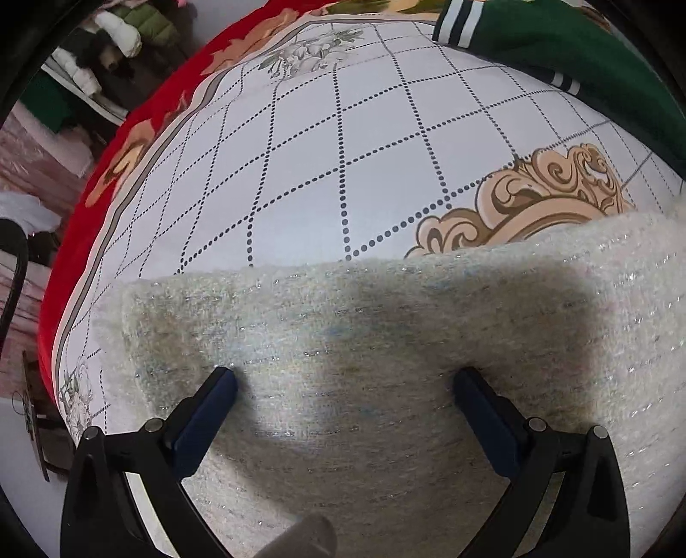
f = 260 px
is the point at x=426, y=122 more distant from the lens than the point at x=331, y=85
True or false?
false
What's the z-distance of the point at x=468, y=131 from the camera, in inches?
roughly 5.2 in
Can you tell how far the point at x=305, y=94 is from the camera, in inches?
roughly 6.7 in
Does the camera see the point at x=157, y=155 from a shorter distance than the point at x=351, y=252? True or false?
false
